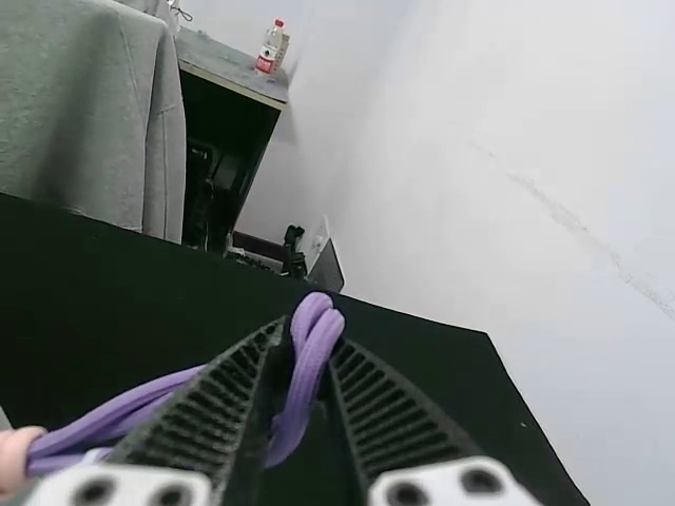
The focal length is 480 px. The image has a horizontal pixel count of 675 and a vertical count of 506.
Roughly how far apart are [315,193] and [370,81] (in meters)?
0.530

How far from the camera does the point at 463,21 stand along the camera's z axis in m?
1.277

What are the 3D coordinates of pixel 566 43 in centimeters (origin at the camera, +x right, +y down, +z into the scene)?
(43.3, -37.3, 87.4)

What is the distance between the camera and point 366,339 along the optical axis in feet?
1.994

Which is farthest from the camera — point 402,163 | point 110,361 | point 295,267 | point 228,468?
point 295,267

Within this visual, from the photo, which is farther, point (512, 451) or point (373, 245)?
point (373, 245)

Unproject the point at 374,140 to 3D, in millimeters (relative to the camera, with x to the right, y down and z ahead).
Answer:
(153, -373, 1667)

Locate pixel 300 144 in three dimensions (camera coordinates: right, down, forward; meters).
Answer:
(-0.135, -0.435, 2.023)

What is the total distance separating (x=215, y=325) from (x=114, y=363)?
11.6 centimetres

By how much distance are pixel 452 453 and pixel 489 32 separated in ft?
4.052

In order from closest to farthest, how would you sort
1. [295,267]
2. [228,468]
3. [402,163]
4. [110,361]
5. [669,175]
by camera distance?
[228,468], [110,361], [669,175], [402,163], [295,267]

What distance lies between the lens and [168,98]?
77.3cm

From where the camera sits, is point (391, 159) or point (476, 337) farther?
point (391, 159)

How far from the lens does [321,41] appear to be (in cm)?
186.3

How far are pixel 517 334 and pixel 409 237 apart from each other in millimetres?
492

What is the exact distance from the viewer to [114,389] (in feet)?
1.332

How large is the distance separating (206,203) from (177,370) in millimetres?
1730

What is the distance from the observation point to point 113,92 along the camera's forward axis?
66.7cm

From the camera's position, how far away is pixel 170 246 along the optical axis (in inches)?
23.98

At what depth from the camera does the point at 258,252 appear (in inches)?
88.14

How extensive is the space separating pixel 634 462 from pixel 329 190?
1575 mm

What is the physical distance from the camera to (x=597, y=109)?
764mm
